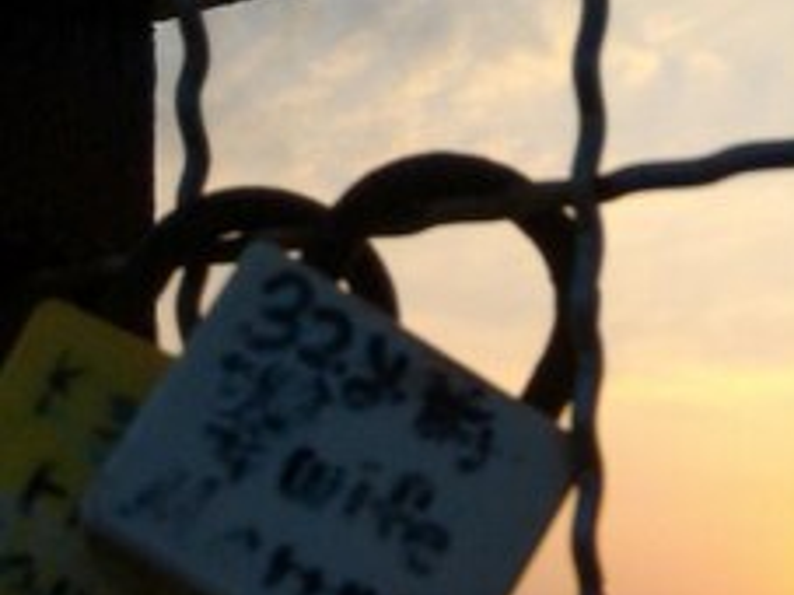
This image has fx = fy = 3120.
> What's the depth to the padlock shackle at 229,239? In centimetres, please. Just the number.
38.9
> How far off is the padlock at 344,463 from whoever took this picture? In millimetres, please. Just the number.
377
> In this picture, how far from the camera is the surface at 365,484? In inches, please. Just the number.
14.8
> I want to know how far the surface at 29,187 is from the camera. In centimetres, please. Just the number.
44.4
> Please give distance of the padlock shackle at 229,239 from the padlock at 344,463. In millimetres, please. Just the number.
35
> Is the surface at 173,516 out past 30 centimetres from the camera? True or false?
true
